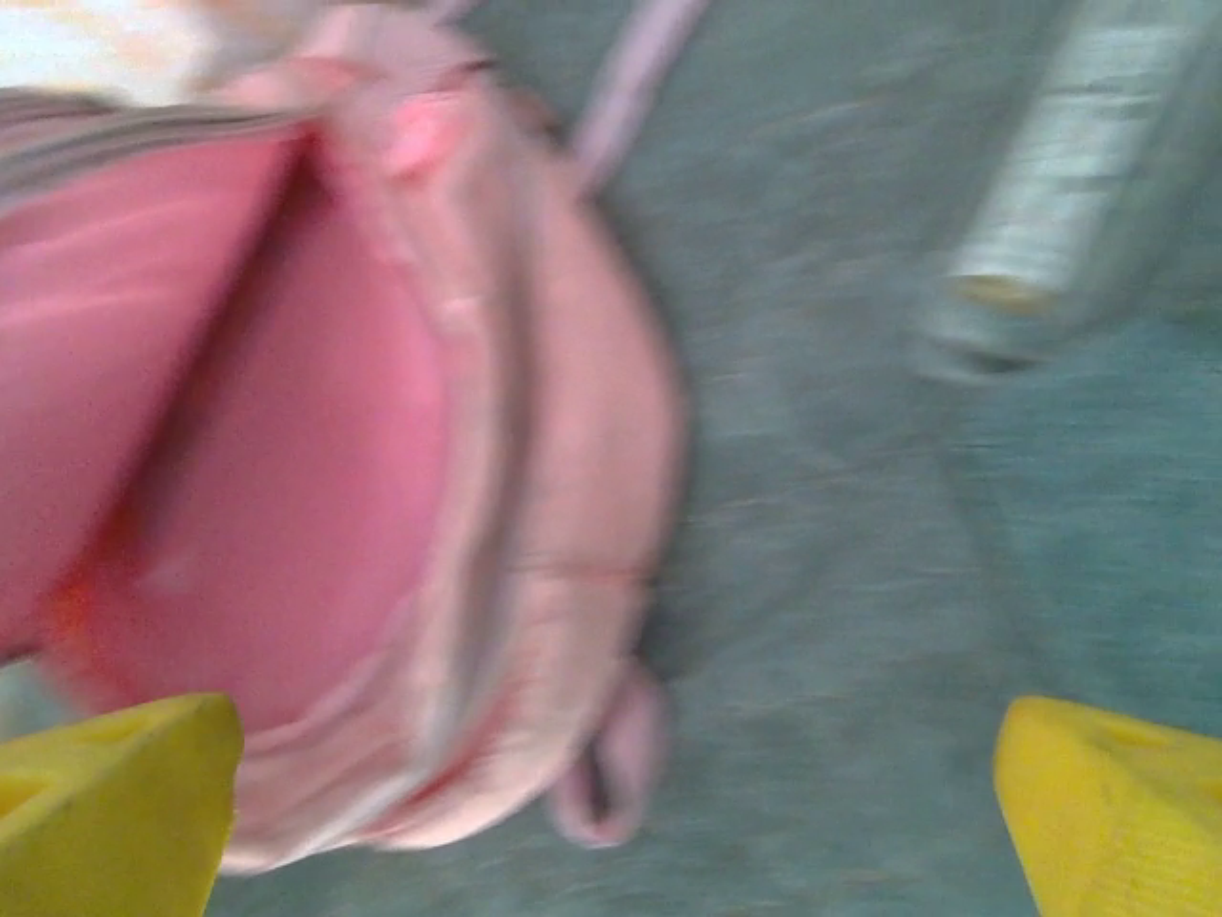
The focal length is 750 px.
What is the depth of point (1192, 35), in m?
0.218
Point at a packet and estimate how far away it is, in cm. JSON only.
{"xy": [1060, 191], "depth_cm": 23.2}
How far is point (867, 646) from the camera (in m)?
0.239
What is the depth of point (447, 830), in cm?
27.2
